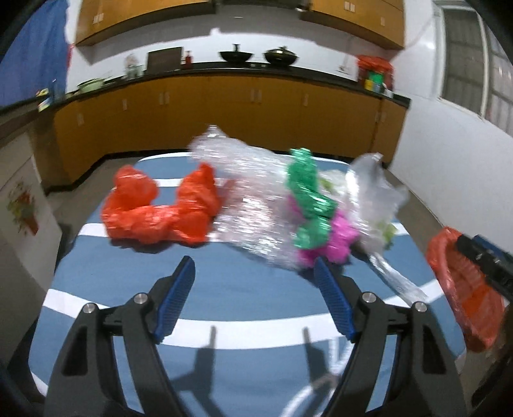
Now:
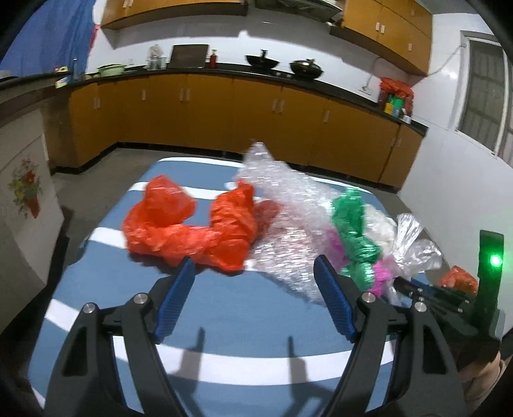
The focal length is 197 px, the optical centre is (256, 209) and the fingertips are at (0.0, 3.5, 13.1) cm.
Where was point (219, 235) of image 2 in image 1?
[180, 210]
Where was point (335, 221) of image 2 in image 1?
[289, 185]
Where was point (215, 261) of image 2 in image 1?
[180, 235]
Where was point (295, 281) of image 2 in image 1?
[256, 246]
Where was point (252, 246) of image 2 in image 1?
[214, 218]
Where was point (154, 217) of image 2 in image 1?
[123, 202]
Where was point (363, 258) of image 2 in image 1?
[316, 212]
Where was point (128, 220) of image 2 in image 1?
[104, 209]
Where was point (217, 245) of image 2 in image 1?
[179, 220]
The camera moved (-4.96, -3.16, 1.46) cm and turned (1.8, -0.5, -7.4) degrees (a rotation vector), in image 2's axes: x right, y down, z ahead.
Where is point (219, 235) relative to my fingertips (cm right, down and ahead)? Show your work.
Same point in image 1: (180, 210)
Lens distortion: too large to triangulate
Depth ≈ 21.5 cm
Right of the camera = (x - centre x) × depth / focal length = (219 - 256) × 21.5 / 197 = -4.0 cm
Down from the camera = (y - centre y) × depth / focal length = (235 - 209) × 21.5 / 197 = 2.8 cm
From the fingertips = (right, down, depth) - fingertips = (-4.0, 2.8, 21.5) - (0.0, 3.5, 13.1) = (-4.0, -0.7, 8.4) cm
If I closed now, would that point be between the fingertips? no
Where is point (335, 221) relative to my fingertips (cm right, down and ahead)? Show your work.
Same point in image 1: (289, 185)
Lens distortion: too large to triangulate
Depth ≈ 22.2 cm
Right of the camera ≈ 9.5 cm
Down from the camera ≈ 1.4 cm
From the fingertips = (right, down, depth) - fingertips = (9.5, 1.4, 22.2) - (0.0, 3.5, 13.1) = (9.5, -2.1, 9.1) cm
If I closed now, would that point be between the fingertips? no
